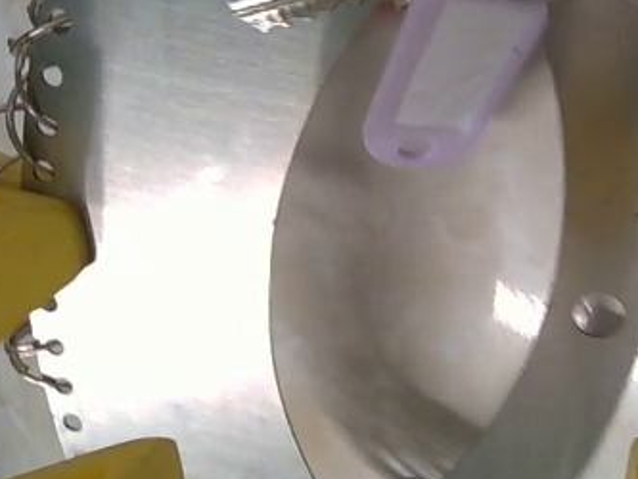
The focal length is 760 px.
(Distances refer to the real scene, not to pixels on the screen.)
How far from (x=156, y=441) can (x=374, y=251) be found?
0.097 meters

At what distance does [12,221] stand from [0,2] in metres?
0.199

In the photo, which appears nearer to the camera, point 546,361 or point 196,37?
point 196,37

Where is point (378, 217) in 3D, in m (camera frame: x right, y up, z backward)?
(0.014, 0.005, -0.178)

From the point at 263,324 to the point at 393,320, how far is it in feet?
0.155

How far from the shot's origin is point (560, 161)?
13.9 centimetres

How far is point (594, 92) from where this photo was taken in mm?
131

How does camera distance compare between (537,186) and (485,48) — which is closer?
(485,48)

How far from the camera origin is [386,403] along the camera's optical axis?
0.191 m

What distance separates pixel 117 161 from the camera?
0.143 m

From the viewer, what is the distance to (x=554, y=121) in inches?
5.44

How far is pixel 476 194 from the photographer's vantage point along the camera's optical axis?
0.156 metres

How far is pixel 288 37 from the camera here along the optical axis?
0.412ft

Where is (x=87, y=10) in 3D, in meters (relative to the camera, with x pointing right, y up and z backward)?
(-0.041, 0.040, -0.135)

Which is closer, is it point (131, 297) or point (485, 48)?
point (485, 48)

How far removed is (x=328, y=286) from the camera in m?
0.197

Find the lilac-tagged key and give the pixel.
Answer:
[451,68]
